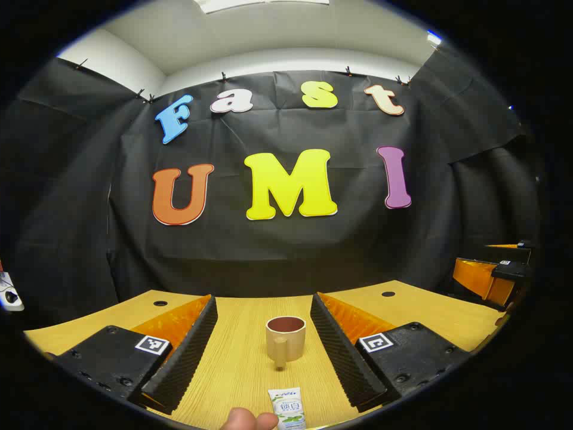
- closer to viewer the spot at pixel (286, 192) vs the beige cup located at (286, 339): beige cup located at (286, 339)
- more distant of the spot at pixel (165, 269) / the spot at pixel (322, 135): spot at pixel (322, 135)
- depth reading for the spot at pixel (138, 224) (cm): 59.8
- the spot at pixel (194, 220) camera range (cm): 66.1
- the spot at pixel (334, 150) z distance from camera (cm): 72.1
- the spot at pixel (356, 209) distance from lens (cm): 70.0
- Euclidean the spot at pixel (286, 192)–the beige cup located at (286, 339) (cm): 54.9
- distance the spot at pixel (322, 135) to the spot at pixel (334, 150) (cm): 9.2
